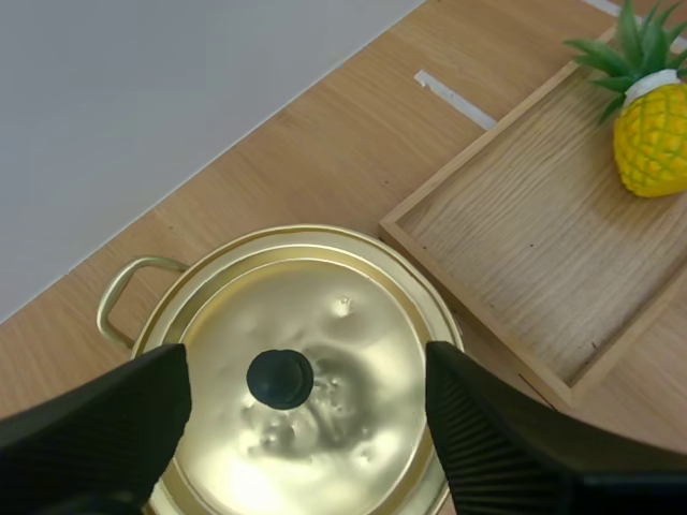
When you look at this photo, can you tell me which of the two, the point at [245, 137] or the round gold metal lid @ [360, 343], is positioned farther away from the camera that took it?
The point at [245, 137]
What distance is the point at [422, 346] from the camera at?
206 mm
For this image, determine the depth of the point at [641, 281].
265 mm
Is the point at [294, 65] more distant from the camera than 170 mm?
Yes
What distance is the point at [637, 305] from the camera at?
260 mm
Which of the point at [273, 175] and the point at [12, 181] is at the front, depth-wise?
The point at [12, 181]
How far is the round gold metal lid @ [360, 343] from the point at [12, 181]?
227 mm
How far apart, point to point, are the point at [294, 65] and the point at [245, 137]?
71 mm
